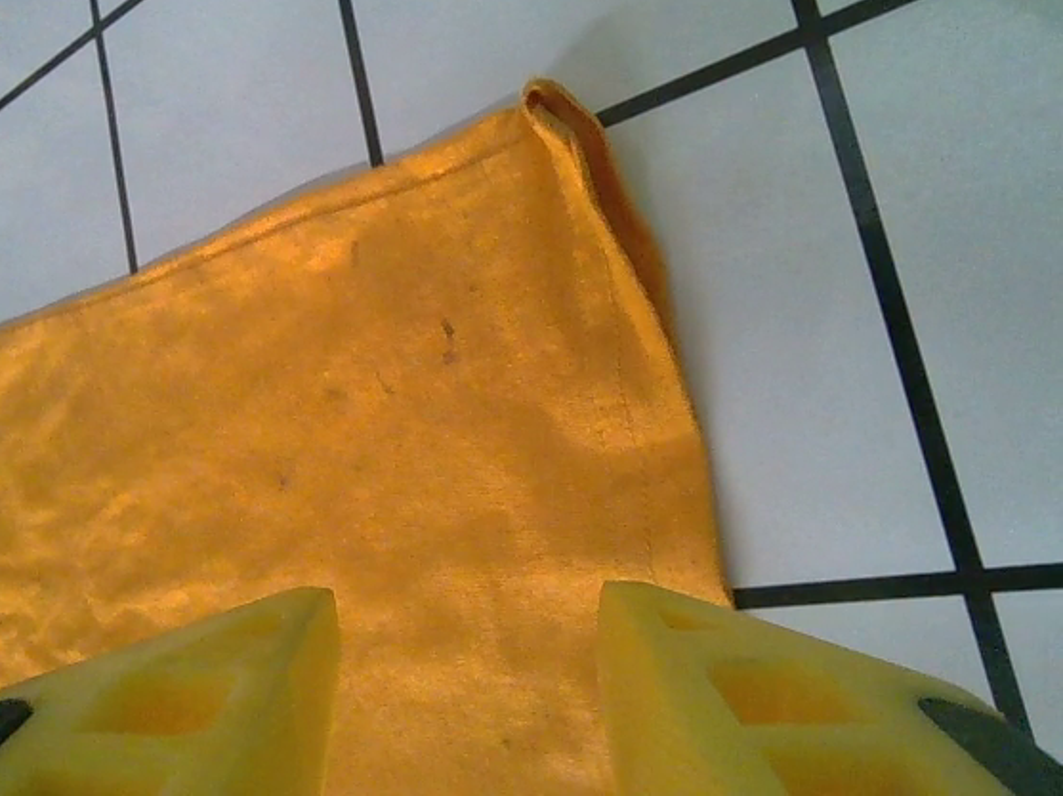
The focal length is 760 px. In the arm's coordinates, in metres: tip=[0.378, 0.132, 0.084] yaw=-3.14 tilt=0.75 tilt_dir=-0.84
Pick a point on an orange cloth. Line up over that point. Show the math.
Orange cloth: pixel (399, 394)
Spot straight below the gripper: (650, 534)
Gap right in the image ≈ -0.060 m
Gap up in the image ≈ 0.029 m
Image right, in the arm's axes = (cos(yaw), sin(yaw)) = (cos(-3.14), sin(-3.14)) = (-1.000, -0.002)
Image up, in the arm's axes = (-sin(yaw), cos(yaw)) = (0.002, -1.000)
Move = gap right × image right + gap up × image up = -0.060 × (-1.000, -0.002) + 0.029 × (0.002, -1.000) = (0.060, -0.029) m
New position = tip + move = (0.378, 0.132) + (0.060, -0.029) = (0.438, 0.103) m
Length of the move = √(0.060² + (-0.029)²) = 0.067 m
Lined up before moving (within 0.02 m)? 0.067 ≥ 0.02, so no
